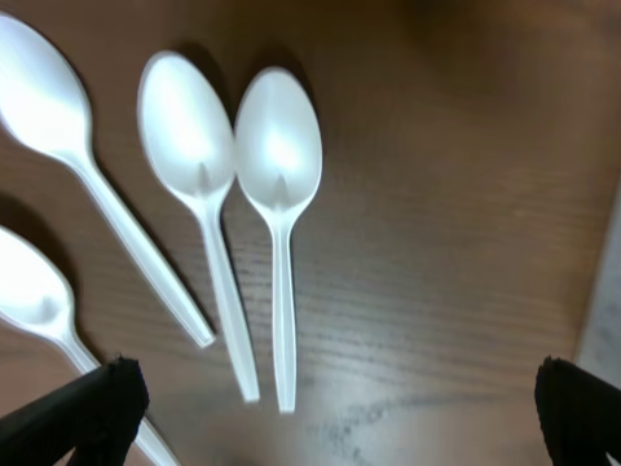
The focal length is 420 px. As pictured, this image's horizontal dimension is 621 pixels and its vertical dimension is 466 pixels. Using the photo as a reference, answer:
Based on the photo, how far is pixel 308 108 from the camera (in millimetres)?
176

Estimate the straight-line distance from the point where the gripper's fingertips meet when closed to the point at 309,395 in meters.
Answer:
0.133

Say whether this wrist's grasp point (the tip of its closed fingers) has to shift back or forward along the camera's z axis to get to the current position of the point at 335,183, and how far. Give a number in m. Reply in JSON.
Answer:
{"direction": "forward", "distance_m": 0.095}

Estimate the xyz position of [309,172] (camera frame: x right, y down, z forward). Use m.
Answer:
(0.000, -0.026, 0.184)

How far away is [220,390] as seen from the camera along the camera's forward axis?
0.218 meters

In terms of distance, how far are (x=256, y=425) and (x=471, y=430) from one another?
0.116m

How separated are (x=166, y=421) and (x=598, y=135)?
254 mm

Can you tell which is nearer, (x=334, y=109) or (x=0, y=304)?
(x=334, y=109)

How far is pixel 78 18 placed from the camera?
6.92 inches

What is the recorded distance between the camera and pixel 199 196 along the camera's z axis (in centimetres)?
18.8

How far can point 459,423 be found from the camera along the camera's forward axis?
0.725 ft

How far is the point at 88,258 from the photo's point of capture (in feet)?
0.662

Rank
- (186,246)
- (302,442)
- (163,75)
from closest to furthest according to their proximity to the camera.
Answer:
(163,75) → (186,246) → (302,442)

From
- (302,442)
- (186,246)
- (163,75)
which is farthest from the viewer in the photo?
(302,442)

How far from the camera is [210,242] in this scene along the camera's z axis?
7.72 inches

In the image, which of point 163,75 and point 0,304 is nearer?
point 163,75

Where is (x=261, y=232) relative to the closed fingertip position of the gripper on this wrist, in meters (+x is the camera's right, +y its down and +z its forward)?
(-0.028, -0.034, 0.101)

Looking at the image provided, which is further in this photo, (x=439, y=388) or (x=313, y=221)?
(x=439, y=388)

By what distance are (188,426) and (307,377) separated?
6.9 centimetres

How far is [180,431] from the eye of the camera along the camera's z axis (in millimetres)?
225

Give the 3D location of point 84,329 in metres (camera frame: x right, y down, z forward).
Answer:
(-0.109, 0.047, 0.211)

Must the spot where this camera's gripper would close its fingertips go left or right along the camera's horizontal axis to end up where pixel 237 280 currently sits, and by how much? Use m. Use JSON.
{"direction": "left", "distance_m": 0.040}

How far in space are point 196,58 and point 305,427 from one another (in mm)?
187

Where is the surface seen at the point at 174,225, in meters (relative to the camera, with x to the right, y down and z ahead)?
(-0.062, -0.003, 0.197)

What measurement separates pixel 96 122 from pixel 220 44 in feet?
0.207

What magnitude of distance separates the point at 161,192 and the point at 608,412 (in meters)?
0.179

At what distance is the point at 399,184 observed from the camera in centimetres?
18.9
